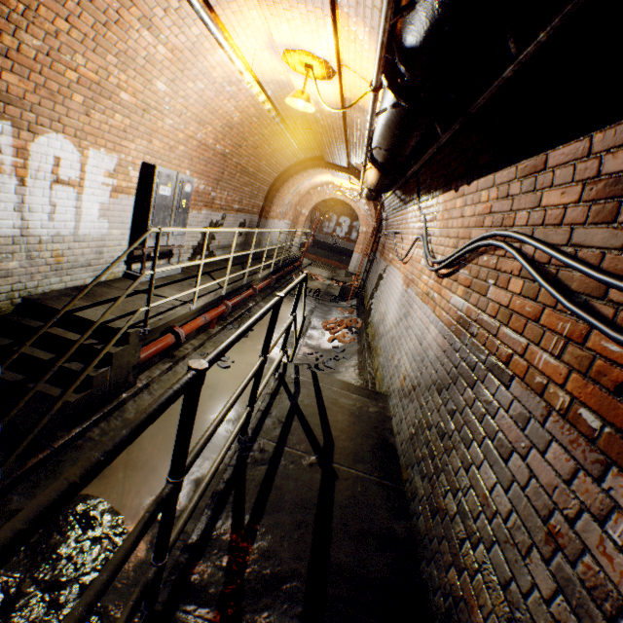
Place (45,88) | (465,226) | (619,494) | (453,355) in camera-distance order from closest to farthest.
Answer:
(619,494) → (453,355) → (465,226) → (45,88)

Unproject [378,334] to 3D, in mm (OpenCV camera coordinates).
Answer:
(1273, 437, 5945)

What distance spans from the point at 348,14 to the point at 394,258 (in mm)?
4175

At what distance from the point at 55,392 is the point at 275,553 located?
9.17 ft

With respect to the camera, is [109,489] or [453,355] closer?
[453,355]

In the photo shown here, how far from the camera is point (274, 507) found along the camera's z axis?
6.77 ft

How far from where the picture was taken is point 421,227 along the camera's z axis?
4.57m

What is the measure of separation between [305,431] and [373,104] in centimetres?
258

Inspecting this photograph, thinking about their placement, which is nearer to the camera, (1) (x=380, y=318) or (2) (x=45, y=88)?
(2) (x=45, y=88)

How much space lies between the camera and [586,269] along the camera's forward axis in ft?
3.85

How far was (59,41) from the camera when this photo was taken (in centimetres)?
299

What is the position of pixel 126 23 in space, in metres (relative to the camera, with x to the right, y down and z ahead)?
(-1.94, -3.01, 3.26)

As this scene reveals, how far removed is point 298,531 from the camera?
195 cm

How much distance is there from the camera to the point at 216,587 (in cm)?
156

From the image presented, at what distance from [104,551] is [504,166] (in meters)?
4.01

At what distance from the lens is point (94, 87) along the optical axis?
141 inches

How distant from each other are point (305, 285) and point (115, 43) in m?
3.34

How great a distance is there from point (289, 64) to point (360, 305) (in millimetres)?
6926

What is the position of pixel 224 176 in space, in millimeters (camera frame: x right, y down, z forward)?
(-2142, -3315, 7660)

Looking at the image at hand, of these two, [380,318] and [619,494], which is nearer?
[619,494]

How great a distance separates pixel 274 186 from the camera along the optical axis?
11531 mm

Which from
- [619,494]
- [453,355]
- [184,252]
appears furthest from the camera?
[184,252]

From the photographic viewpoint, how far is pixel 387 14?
1.06 m
